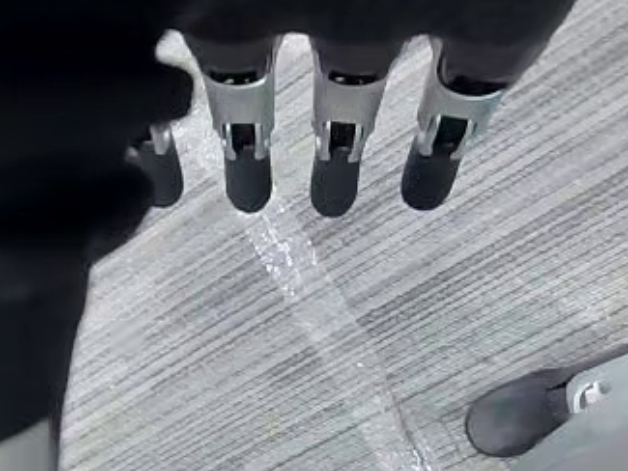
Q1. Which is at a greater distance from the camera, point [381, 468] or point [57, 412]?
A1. Probably point [381, 468].

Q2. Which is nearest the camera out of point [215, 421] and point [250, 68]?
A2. Point [250, 68] is closest.

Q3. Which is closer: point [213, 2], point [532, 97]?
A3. point [213, 2]

